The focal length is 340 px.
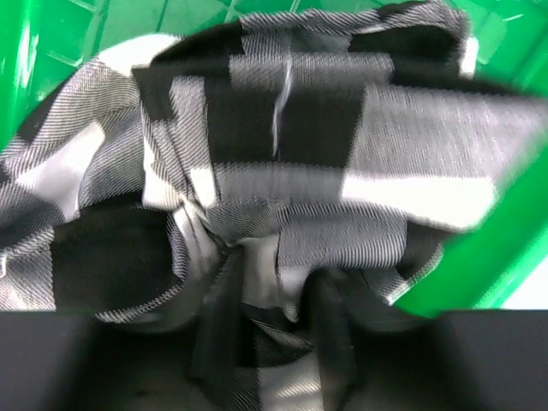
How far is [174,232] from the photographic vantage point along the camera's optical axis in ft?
0.378

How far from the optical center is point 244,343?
0.123m

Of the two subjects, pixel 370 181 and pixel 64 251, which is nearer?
pixel 370 181

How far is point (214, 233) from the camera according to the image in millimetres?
118

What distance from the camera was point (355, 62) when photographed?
0.086 meters

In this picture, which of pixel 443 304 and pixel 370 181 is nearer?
pixel 370 181

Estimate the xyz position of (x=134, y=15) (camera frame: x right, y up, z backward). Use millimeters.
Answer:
(-63, 86, -147)

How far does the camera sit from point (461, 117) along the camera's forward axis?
84mm

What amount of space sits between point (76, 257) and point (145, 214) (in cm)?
2.7

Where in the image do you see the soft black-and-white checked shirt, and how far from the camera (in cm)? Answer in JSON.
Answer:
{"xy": [282, 171], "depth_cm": 9.4}

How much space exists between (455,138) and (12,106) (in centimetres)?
18.5

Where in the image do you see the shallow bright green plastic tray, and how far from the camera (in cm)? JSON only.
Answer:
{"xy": [514, 231], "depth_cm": 13.1}

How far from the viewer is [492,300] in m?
0.129

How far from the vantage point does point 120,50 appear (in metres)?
0.107

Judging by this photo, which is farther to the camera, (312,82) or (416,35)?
(416,35)

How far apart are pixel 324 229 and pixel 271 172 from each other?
0.087 feet

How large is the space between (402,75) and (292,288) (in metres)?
0.071

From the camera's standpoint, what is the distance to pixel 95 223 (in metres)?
0.116

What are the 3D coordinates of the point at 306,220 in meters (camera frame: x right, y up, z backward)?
(0.009, -0.004, -0.107)
